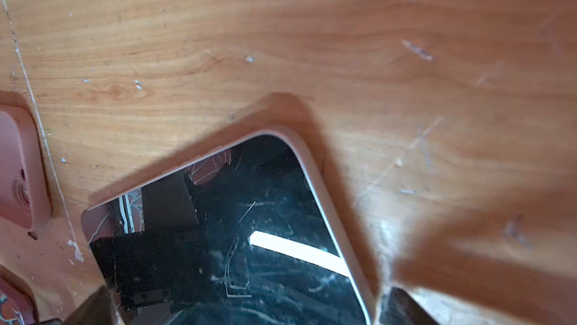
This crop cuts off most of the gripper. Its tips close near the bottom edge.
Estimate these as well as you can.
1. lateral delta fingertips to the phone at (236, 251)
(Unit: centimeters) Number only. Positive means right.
-0.3
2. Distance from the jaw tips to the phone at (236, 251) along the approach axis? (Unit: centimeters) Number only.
2.9
